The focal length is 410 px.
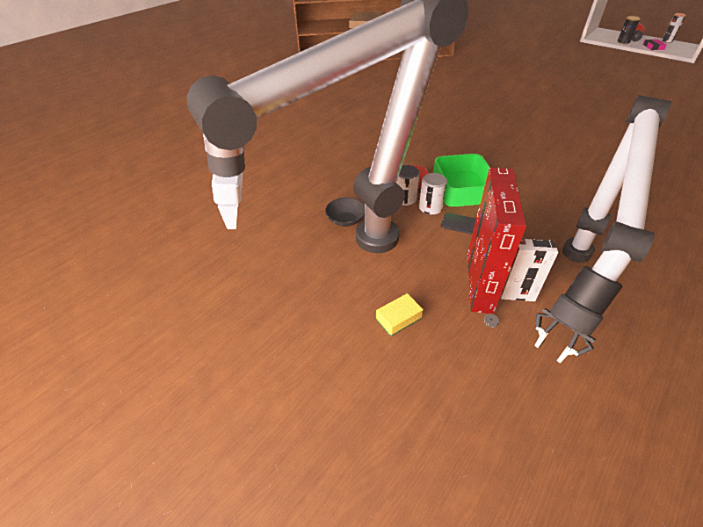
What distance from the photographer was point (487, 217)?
0.921 metres

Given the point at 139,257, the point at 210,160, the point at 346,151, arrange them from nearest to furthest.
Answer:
1. the point at 210,160
2. the point at 139,257
3. the point at 346,151

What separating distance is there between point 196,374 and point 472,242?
75.4 centimetres

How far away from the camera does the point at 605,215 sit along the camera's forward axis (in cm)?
102.8

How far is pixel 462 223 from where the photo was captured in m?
1.240

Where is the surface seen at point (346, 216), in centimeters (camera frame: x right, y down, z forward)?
(-1.5, -14.7, 128.2)

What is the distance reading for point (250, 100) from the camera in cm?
72.2

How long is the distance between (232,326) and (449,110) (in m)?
1.342

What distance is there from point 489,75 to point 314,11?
1002 millimetres

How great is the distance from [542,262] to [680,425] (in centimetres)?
40.8

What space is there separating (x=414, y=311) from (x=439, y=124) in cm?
102.4

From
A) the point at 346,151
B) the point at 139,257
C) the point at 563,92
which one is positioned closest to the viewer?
the point at 139,257

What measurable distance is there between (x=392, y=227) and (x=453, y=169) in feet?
1.335

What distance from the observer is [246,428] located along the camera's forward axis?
2.706ft

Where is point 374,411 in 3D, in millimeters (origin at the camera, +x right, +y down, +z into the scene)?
(48, 305, 843)

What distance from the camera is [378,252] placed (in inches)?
45.73

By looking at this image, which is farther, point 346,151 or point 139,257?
point 346,151

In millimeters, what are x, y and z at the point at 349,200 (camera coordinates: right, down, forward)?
(-7, -198, 1292)

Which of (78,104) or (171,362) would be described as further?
(78,104)

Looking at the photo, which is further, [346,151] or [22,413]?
[346,151]

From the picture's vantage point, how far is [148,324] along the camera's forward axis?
1011mm

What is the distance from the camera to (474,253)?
41.27 inches

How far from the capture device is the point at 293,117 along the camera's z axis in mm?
1770
